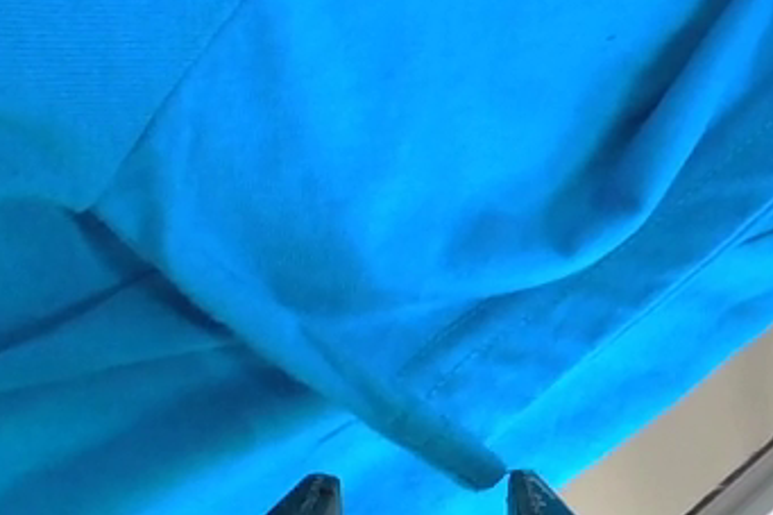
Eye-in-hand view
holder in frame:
0
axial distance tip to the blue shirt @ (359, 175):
0.03 m
